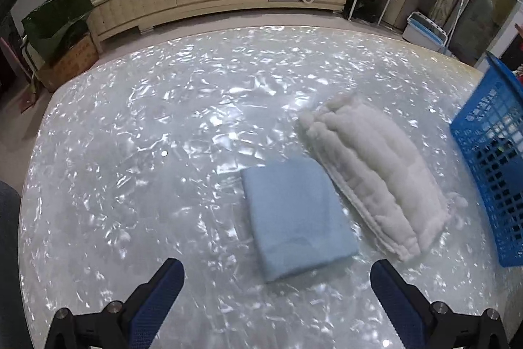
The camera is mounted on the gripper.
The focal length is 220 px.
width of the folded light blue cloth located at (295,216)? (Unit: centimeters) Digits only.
7.1
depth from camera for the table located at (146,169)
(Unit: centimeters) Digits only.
16.5
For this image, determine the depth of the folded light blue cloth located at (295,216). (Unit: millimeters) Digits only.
154
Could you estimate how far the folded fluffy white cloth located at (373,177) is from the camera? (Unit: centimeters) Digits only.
16.1
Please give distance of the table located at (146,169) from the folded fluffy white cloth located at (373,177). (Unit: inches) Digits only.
7.4
